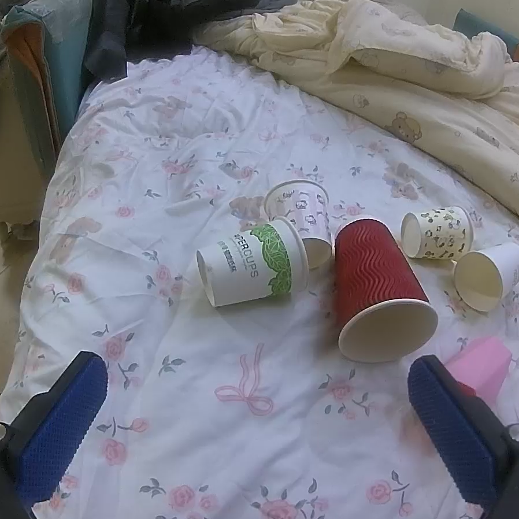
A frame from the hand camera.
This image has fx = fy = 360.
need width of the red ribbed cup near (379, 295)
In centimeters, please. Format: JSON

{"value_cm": 7.9}

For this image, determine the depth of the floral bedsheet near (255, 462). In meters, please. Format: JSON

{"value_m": 0.229}

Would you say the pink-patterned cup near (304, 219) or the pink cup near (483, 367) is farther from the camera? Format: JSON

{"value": "pink-patterned cup"}

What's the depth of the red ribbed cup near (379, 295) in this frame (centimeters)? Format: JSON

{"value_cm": 26.1}

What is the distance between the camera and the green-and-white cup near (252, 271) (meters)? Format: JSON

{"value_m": 0.288}

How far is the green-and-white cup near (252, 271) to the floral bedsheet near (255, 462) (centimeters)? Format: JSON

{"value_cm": 15.0}

